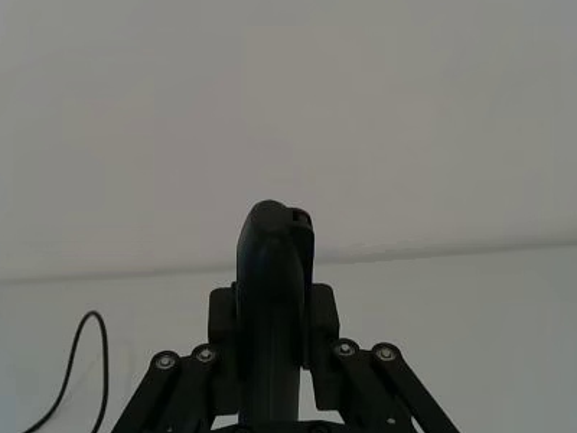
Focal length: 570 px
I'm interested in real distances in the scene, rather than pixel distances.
Input: What is the distance between pixel (260, 140) and pixel (26, 272), measured point to point? Reply in plain English.
Output: It's about 44.5cm.
Input: Estimate the camera's range to pixel (260, 140). Reply in plain English.
Output: Somewhere near 58.8cm.
Input: Camera-to-pixel (219, 406) range? Reply in plain English.
Output: Around 15.0cm.
Input: What's the as-the-crow-flies distance from pixel (182, 329) to pixel (219, 406)? Reply in plain English.
Output: 47.9cm
Input: how far away is pixel (470, 403) from the camera in this shot
Reply in plain English.
Output: I'd say 43.7cm.
Input: Can you tell how far pixel (26, 272) is from the camera? Reply in plain English.
Output: 80.7cm or so.
